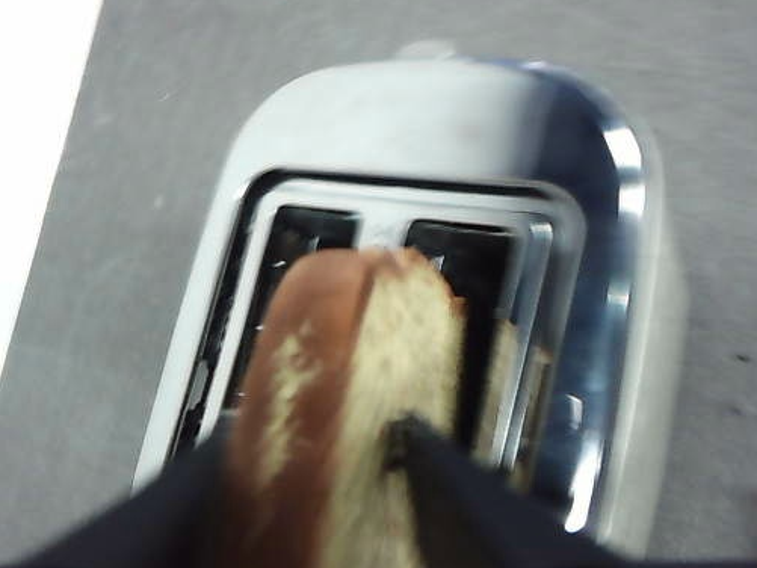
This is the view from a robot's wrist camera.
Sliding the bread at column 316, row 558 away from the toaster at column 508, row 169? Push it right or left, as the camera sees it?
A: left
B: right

A

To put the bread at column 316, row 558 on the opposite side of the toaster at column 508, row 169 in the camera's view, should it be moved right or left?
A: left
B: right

B

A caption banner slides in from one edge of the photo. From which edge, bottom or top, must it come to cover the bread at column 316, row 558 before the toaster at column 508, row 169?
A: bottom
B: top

A

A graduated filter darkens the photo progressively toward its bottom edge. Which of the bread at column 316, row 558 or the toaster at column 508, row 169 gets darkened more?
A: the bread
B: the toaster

A

